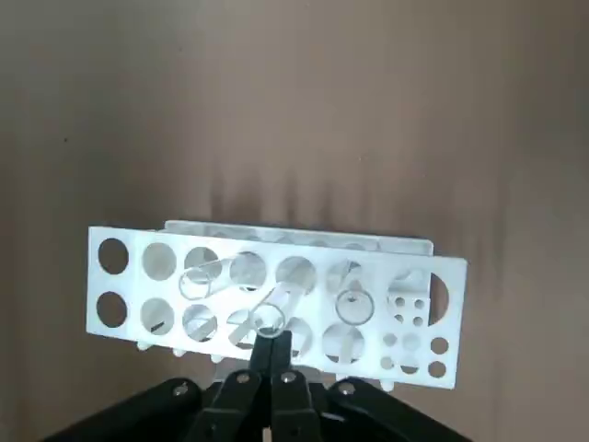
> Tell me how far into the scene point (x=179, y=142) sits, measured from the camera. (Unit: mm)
approx. 308 mm
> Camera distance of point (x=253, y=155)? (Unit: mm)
approx. 295 mm
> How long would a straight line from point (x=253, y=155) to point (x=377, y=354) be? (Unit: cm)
approx. 18.3 cm
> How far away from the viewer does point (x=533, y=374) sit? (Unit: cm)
approx. 26.4 cm
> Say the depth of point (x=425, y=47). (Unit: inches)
approx. 10.5 in
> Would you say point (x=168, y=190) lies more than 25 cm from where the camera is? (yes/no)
yes
